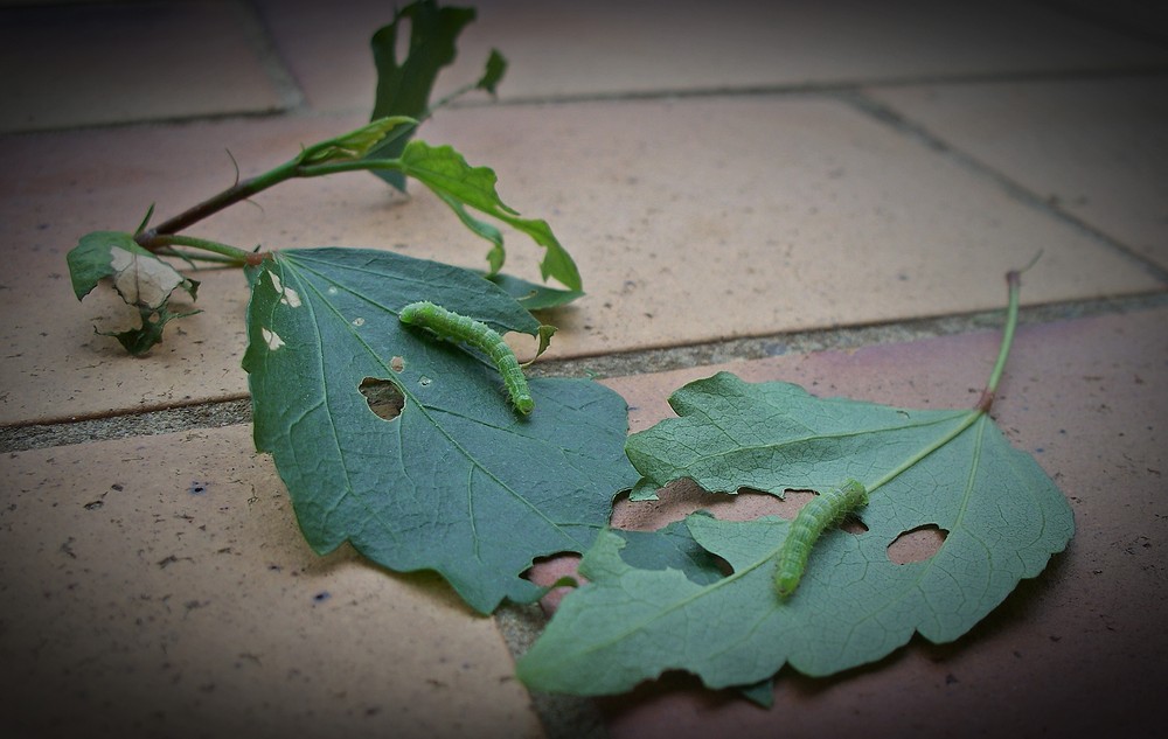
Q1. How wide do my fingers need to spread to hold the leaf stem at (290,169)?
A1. about 0.3 cm

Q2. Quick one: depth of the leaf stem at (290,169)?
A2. about 25.9 cm

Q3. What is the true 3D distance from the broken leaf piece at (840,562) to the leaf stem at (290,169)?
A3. about 11.5 cm

